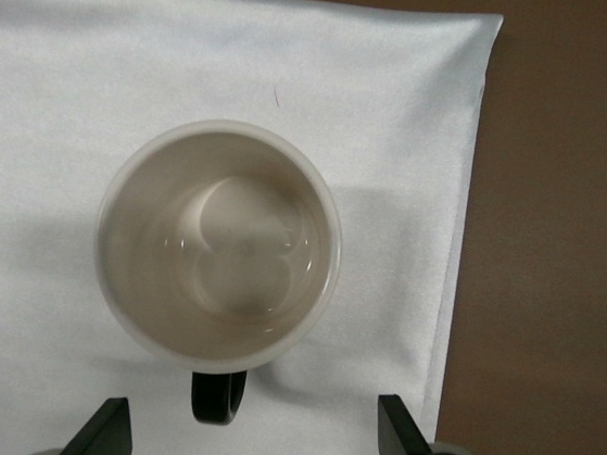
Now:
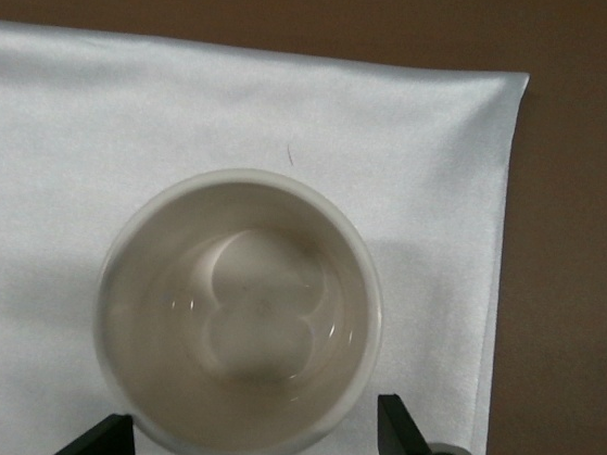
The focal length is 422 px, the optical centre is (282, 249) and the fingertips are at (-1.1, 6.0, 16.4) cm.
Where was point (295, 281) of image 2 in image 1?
[276, 225]
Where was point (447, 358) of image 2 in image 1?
[414, 281]
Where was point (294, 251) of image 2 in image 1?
[275, 197]
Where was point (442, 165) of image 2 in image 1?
[417, 106]
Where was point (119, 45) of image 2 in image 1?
out of view
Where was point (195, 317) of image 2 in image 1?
[186, 257]
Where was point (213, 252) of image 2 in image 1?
[200, 197]
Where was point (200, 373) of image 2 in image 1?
[192, 305]
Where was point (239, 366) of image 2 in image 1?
[226, 300]
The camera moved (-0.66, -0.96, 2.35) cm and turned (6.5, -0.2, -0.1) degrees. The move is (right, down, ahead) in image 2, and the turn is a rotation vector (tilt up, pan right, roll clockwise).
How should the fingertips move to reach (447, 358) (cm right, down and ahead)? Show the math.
Same point in image 1: (414, 281)
Lens distortion: small
Without the rotation = (414, 281) rotated by (-6.5, 0.2, 0.1) degrees = (418, 330)
Disparity in x = 418 − 447 = -29 px
Pixels from centre = 418 − 282 = 136 px
Depth = (focal length × move right − pixels from centre × move ahead) / disparity = (422 × (-0.66) − 136 × 2.35) / (-29) = (-278.52 − 319.6) / (-29) = -598.12 / (-29) = 20.6 cm
Right of the camera = (x − centre x) × depth / focal length = (447 − 282) × 20.6 / 422 = 8.1 cm
Down from the camera = (y − centre y) × depth / focal length = (358 − 249) × 20.6 / 422 = 5.3 cm
From the fingertips = (right, down, depth) − fingertips = (8.1, 5.3, 20.6) − (-1.1, 6.0, 16.4) = (9.2, -0.7, 4.2) cm
Between the fingers? no
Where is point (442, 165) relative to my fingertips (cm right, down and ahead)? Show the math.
Same point in image 1: (417, 106)
Lens distortion: small
Without the rotation = (417, 106) rotated by (-6.5, 0.2, 0.1) degrees = (415, 158)
Disparity in x = 415 − 442 = -27 px
Pixels from centre = 415 − 282 = 133 px
Depth = (focal length × move right − pixels from centre × move ahead) / disparity = (422 × (-0.66) − 133 × 2.35) / (-27) = (-278.52 − 312.55) / (-27) = -591.07 / (-27) = 21.9 cm
Right of the camera = (x − centre x) × depth / focal length = (442 − 282) × 21.9 / 422 = 8.3 cm
Down from the camera = (y − centre y) × depth / focal length = (165 − 249) × 21.9 / 422 = -4.4 cm
From the fingertips = (right, down, depth) − fingertips = (8.3, -4.4, 21.9) − (-1.1, 6.0, 16.4) = (9.4, -10.4, 5.5) cm
Between the fingers? no
